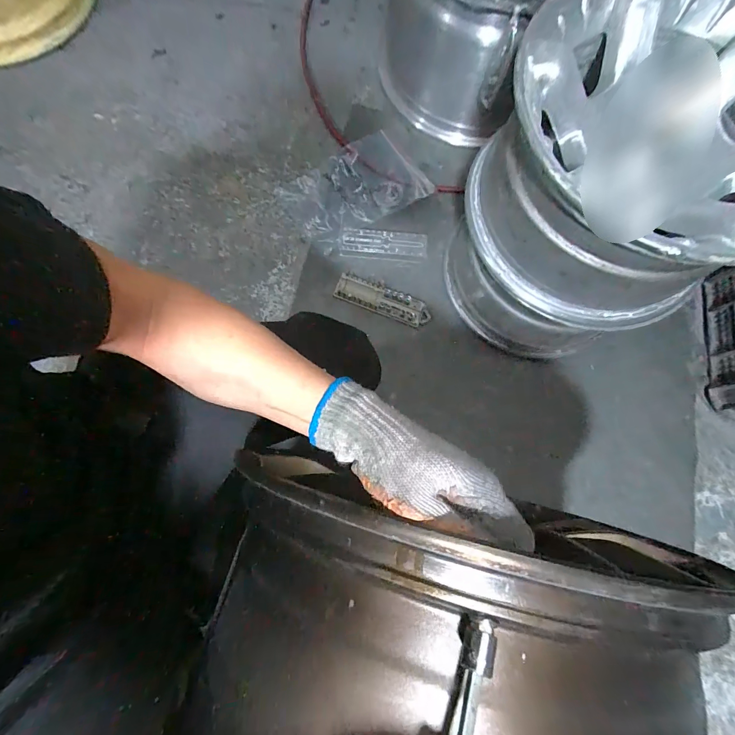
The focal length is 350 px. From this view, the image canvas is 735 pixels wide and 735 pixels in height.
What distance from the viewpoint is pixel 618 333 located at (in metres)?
0.72

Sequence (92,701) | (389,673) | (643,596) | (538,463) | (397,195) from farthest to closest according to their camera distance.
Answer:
(397,195) > (538,463) > (92,701) > (389,673) > (643,596)

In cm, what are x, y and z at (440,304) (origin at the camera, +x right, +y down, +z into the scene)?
(15.4, -13.3, 73.5)

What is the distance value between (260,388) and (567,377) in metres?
0.67

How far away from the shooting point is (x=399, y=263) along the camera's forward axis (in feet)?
2.53

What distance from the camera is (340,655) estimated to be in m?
0.22

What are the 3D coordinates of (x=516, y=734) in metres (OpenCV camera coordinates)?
(0.084, 0.207, 0.196)

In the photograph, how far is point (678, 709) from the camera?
221 millimetres

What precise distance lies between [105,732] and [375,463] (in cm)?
38.9

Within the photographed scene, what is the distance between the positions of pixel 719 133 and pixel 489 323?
0.39m

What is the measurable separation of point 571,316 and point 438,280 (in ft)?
0.94

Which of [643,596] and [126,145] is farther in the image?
[126,145]

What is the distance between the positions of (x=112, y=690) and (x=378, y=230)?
784mm

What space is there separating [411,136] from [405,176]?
0.14m

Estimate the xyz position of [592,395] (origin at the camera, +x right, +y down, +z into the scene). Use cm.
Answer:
(46.8, 5.9, 72.3)

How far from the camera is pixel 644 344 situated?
2.373 ft

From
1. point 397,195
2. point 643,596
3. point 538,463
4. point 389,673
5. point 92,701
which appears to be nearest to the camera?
point 643,596

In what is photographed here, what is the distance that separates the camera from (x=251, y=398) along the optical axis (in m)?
0.28

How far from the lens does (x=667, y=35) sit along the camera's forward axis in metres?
0.47

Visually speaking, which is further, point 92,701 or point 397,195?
point 397,195

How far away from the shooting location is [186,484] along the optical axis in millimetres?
397

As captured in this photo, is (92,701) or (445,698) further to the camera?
(92,701)

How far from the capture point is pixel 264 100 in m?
1.00
